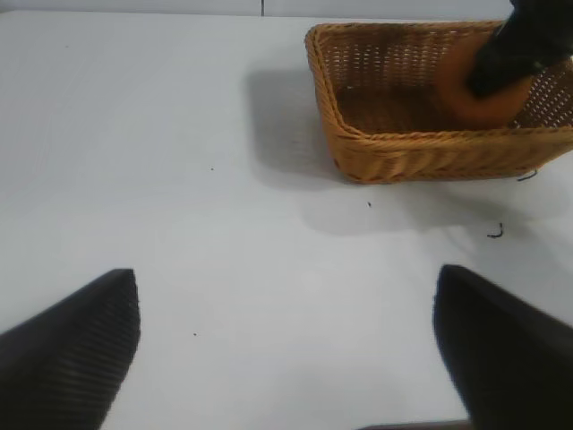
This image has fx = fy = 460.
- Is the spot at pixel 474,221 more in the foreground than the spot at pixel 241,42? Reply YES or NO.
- YES
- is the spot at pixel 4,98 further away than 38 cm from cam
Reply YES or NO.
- YES
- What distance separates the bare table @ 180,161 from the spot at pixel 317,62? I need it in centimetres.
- 17.2 cm
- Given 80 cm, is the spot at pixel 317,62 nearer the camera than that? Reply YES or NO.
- YES
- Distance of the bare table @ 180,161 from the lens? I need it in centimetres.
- 47.9 cm
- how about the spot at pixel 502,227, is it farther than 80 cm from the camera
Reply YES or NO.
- NO
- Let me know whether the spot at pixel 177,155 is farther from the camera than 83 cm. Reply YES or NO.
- NO
